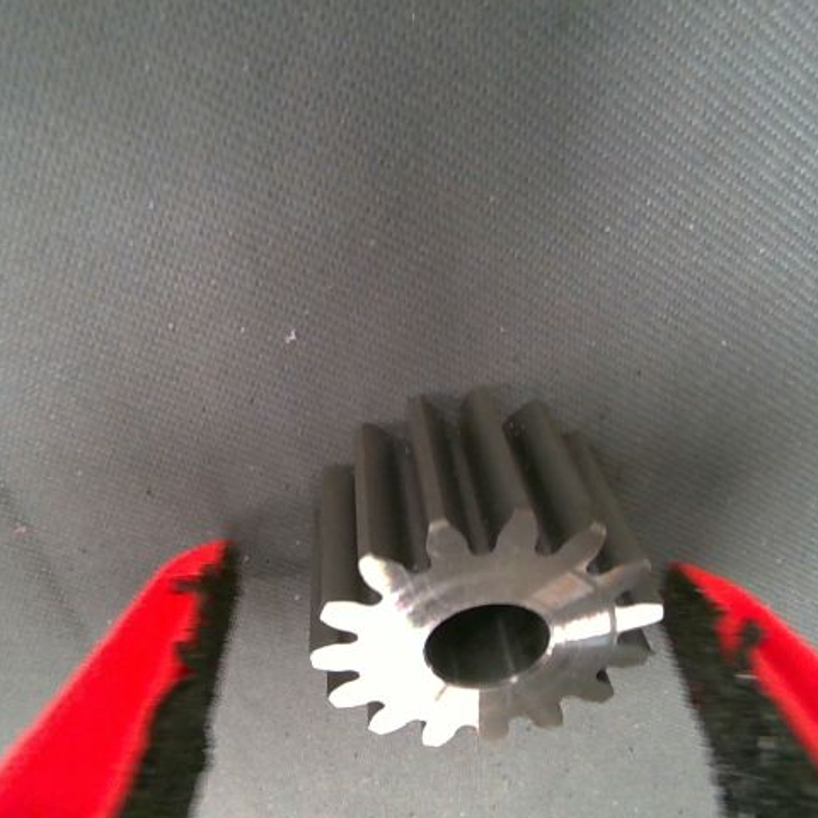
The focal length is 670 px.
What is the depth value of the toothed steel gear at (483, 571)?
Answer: roughly 0.073 m
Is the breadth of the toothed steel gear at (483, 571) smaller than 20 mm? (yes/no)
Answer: no
